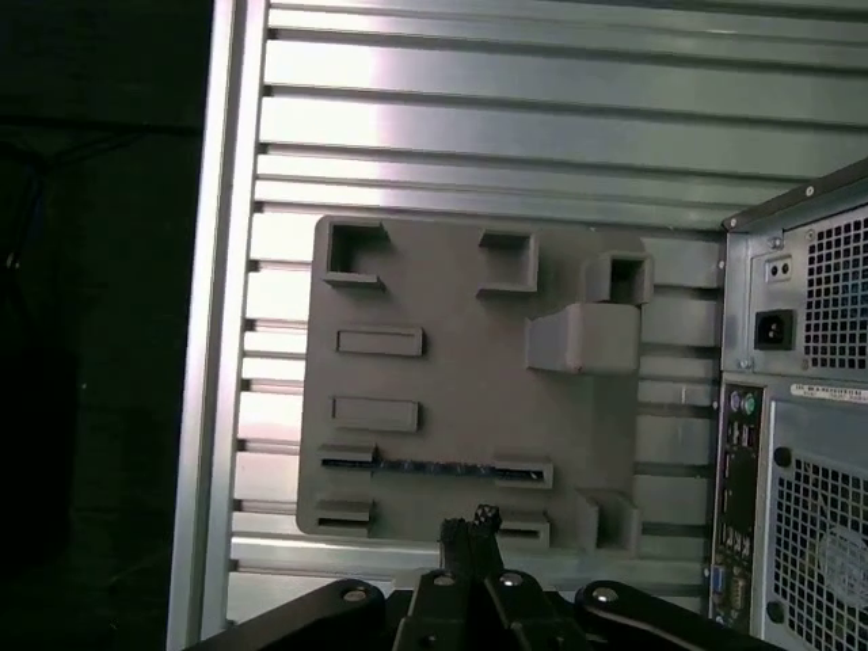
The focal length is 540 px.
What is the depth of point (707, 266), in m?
0.36
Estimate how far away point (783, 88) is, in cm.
36.4
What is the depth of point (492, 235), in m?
0.32
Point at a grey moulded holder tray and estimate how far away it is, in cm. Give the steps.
Position in the image: (471, 366)
Edge pixels: (305, 372), (635, 391)
Apparent size = sqrt((635 - 305)**2 + (391 - 372)**2) = 331 px
Actual size ~ 21.7 cm
Distance = focal length * actual size / apparent size = 540 * 21.7 / 331 = 35.4 cm
